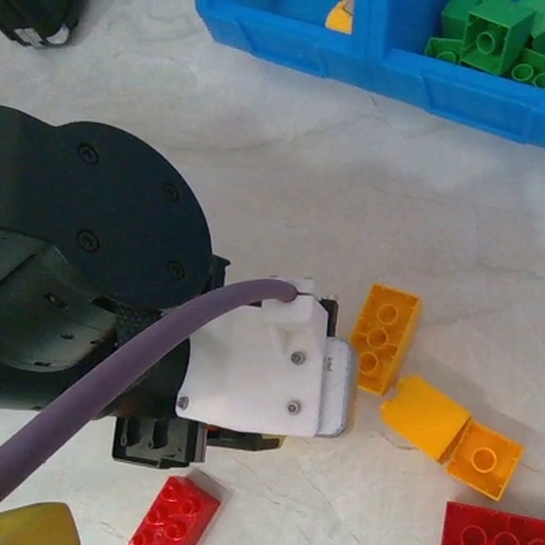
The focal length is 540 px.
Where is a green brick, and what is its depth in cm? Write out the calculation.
Position in the image: (498, 23)
Endpoints: (467, 28), (526, 43)
Apparent size = sqrt((526 - 467)**2 + (43 - 28)**2) = 61 px
True size ~ 3.8 cm
Distance = focal length * true size / apparent size = 540 * 3.8 / 61 = 33.6 cm
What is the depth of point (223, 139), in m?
0.425
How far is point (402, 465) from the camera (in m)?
0.314
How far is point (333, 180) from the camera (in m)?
0.386
